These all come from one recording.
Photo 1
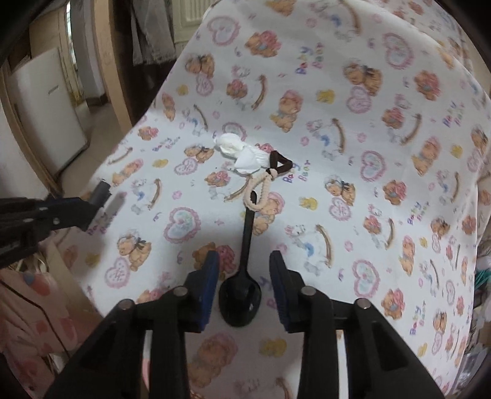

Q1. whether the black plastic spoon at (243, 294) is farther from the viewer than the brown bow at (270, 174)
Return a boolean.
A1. false

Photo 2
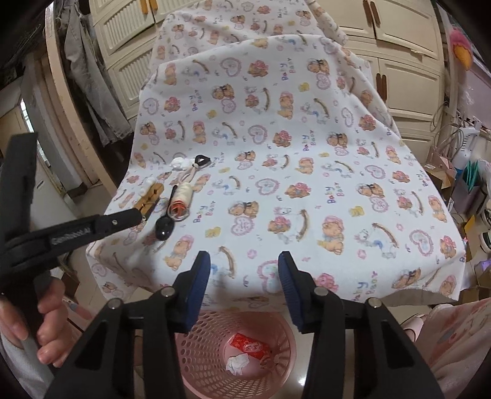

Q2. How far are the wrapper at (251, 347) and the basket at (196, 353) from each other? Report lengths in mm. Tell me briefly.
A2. Roughly 168 mm.

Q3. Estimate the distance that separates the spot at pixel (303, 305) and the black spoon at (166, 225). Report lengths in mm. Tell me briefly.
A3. I'd say 202 mm.

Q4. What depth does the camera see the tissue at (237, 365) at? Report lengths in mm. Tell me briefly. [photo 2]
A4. The tissue at (237, 365) sits about 389 mm away.

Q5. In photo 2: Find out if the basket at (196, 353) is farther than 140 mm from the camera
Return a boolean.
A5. true

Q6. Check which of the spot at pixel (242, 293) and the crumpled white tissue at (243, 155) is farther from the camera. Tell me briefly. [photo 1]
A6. It's the crumpled white tissue at (243, 155).

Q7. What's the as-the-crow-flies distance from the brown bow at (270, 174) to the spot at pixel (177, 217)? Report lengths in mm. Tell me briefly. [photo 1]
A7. Roughly 99 mm in a straight line.

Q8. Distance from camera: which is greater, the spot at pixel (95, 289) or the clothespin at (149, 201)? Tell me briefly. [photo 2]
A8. The spot at pixel (95, 289) is further.

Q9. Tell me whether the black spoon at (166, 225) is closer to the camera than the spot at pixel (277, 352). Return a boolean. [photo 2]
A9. true

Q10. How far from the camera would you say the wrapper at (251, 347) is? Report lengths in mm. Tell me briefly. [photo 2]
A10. I'd estimate 424 mm.

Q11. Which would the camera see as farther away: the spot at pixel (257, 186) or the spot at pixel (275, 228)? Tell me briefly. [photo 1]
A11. The spot at pixel (257, 186), by depth.

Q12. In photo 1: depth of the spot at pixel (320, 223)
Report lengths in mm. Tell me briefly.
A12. 161 mm from the camera.

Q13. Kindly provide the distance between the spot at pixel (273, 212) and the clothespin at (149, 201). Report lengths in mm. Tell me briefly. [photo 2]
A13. About 146 mm, straight-line.

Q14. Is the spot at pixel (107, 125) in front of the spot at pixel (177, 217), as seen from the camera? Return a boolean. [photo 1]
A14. false

